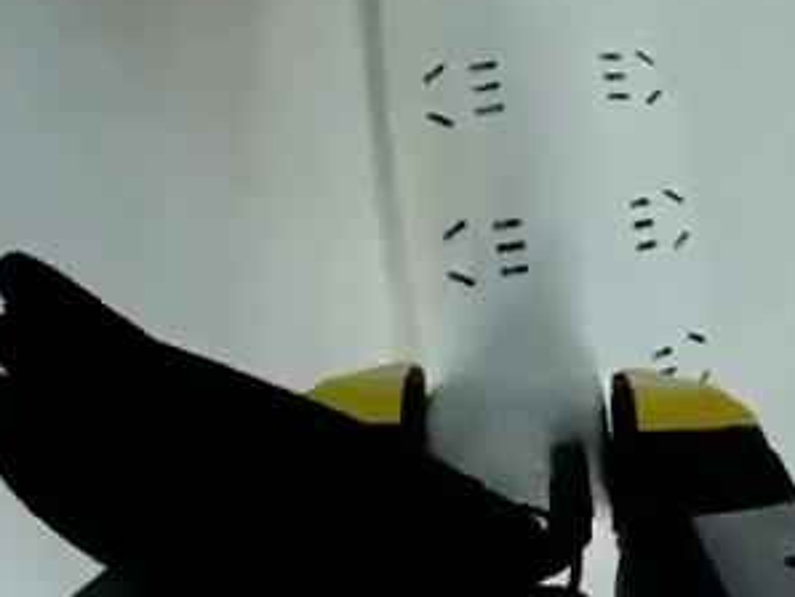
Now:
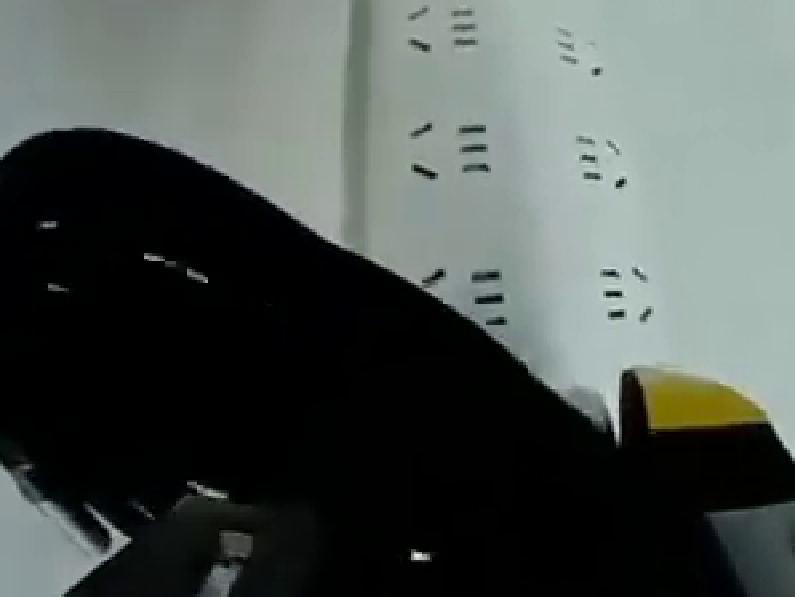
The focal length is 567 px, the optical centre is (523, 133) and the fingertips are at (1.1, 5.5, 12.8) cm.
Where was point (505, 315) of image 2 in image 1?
[526, 263]
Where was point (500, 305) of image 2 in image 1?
[521, 251]
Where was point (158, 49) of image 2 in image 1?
[170, 32]
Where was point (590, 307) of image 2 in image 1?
[618, 242]
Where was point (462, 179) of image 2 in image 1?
[477, 123]
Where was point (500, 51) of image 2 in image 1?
out of view
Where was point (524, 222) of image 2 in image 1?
[542, 162]
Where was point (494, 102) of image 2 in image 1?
[504, 31]
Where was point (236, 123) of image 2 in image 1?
[256, 96]
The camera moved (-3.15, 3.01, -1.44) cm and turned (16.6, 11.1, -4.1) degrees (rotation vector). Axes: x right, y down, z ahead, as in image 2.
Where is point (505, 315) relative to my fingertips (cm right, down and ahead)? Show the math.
In image 1: (526, 263)
Lens distortion: small
Corrected for the turn = (526, 263) rotated by (-16.6, -11.1, 4.1) degrees = (390, 455)
Parallax in y = 455 - 315 = 140 px
Pixels from centre = 455 - 133 = 322 px
Depth = (focal length × move down - pixels from centre × move ahead) / parallax = (567 × 3.01 - 322 × (-1.44)) / 140 = (1706.67 - (-463.68)) / 140 = 2170.35 / 140 = 15.5 cm
Right of the camera ≈ -0.5 cm
Down from the camera ≈ 5.2 cm
Offset = (right, down, depth) - fingertips = (-0.5, 5.2, 15.5) - (1.1, 5.5, 12.8) = (-1.6, -0.3, 2.7) cm
Between the fingers? no
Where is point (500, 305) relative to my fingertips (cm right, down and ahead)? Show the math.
In image 1: (521, 251)
Lens distortion: small
Corrected for the turn = (521, 251) rotated by (-16.6, -11.1, 4.1) degrees = (386, 440)
Parallax in y = 440 - 305 = 135 px
Pixels from centre = 440 - 133 = 307 px
Depth = (focal length × move down - pixels from centre × move ahead) / parallax = (567 × 3.01 - 307 × (-1.44)) / 135 = (1706.67 - (-442.08)) / 135 = 2148.75 / 135 = 15.9 cm
Right of the camera ≈ -0.7 cm
Down from the camera ≈ 5.0 cm
Offset = (right, down, depth) - fingertips = (-0.7, 5.0, 15.9) - (1.1, 5.5, 12.8) = (-1.8, -0.5, 3.1) cm
Between the fingers? no
